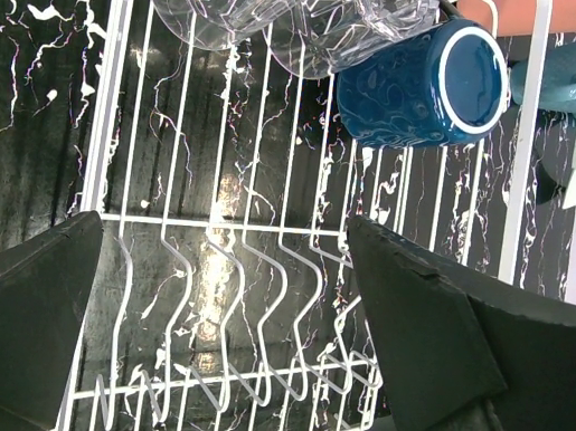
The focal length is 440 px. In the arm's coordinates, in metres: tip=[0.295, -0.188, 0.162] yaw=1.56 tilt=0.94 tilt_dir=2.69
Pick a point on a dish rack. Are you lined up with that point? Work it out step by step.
Dish rack: pixel (340, 372)
Going straight down, the gripper lands at: (109, 186)
Offset right in the image ≈ 0.209 m
Offset up in the image ≈ -0.177 m
Image right, in the arm's axes = (cos(yaw), sin(yaw)) = (cos(1.56), sin(1.56)) = (0.011, 1.000)
Image up, in the arm's axes = (-sin(yaw), cos(yaw)) = (-1.000, 0.011)
Move = offset right · image right + offset up · image up = 0.209 · (0.011, 1.000) + (-0.177) · (-1.000, 0.011) = (0.179, 0.207) m
Goal = tip + move = (0.295, -0.188) + (0.179, 0.207) = (0.474, 0.019) m
Length of the move = √(0.179² + 0.207²) = 0.274 m
Lined up (within 0.02 m)? 0.274 ≥ 0.02, so no
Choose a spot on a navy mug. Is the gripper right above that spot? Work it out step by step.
Navy mug: pixel (433, 89)
Going straight down, the gripper lands at: (109, 186)
Offset right in the image ≈ 0.171 m
Offset up in the image ≈ 0.064 m
Image right, in the arm's axes = (cos(yaw), sin(yaw)) = (cos(1.56), sin(1.56)) = (0.011, 1.000)
Image up, in the arm's axes = (-sin(yaw), cos(yaw)) = (-1.000, 0.011)
Move = offset right · image right + offset up · image up = 0.171 · (0.011, 1.000) + 0.064 · (-1.000, 0.011) = (-0.062, 0.172) m
Goal = tip + move = (0.295, -0.188) + (-0.062, 0.172) = (0.233, -0.016) m
Length of the move = √((-0.062)² + 0.172²) = 0.183 m
Lined up (within 0.02 m)? 0.183 ≥ 0.02, so no
